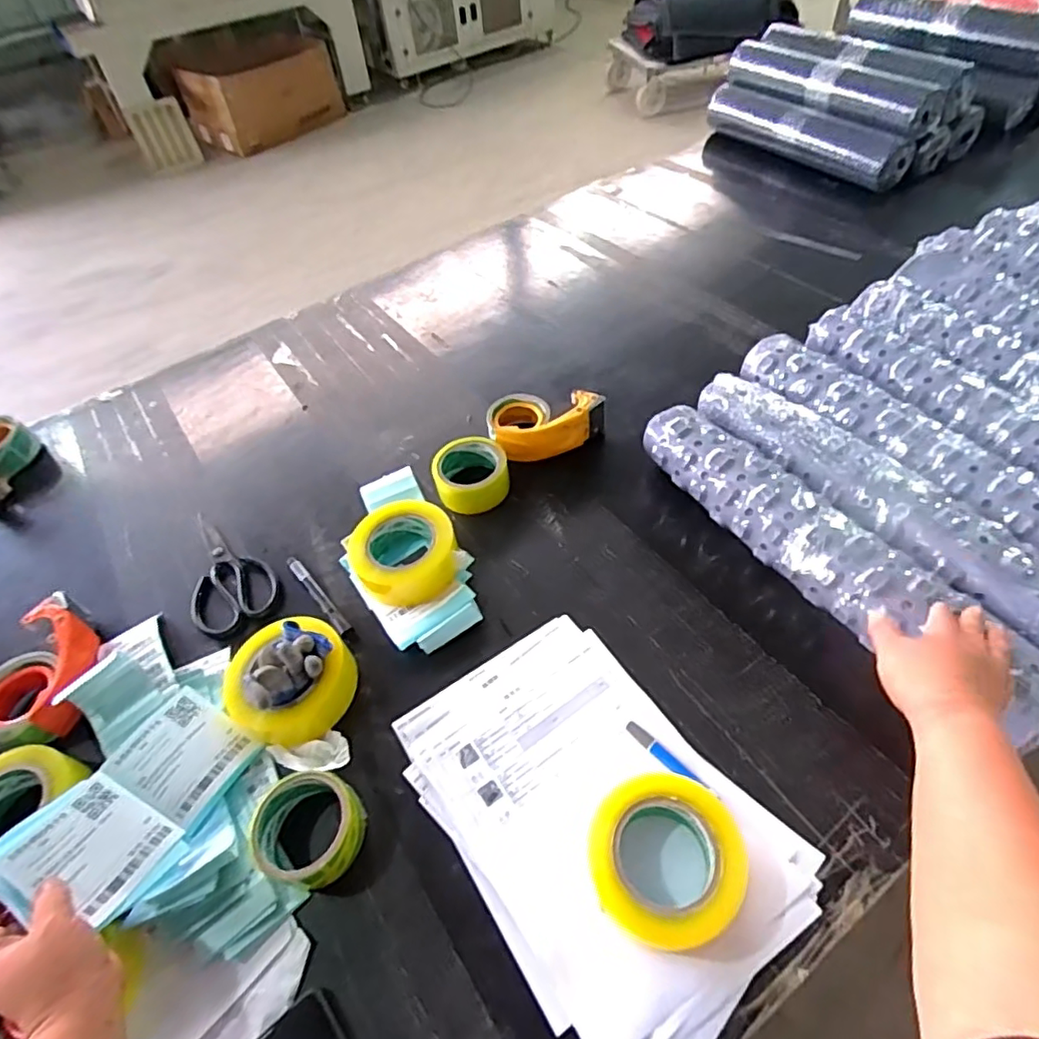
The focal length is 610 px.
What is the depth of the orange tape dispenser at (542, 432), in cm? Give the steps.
Endpoints: (487, 427), (604, 420)
True size ≈ 16.5 cm
Apparent size = √((604 - 487)² + (427 - 420)²) = 117 px
Depth = focal length × true size / apparent size = 610 × 16.5 / 117 = 86.0 cm
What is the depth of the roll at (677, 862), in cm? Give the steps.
Endpoints: (668, 772), (668, 953)
True size ≈ 15.0 cm
Apparent size = 953 - 772 = 181 px
Depth = focal length × true size / apparent size = 610 × 15.0 / 181 = 50.6 cm
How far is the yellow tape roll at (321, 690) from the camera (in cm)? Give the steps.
Endpoints: (222, 682), (358, 682)
True size ≈ 14.4 cm
Apparent size = 358 - 222 = 136 px
Depth = focal length × true size / apparent size = 610 × 14.4 / 136 = 64.6 cm
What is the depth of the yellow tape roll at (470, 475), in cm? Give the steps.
Endpoints: (431, 474), (509, 474)
True size ≈ 10.4 cm
Apparent size = 509 - 431 = 78 px
Depth = focal length × true size / apparent size = 610 × 10.4 / 78 = 81.3 cm
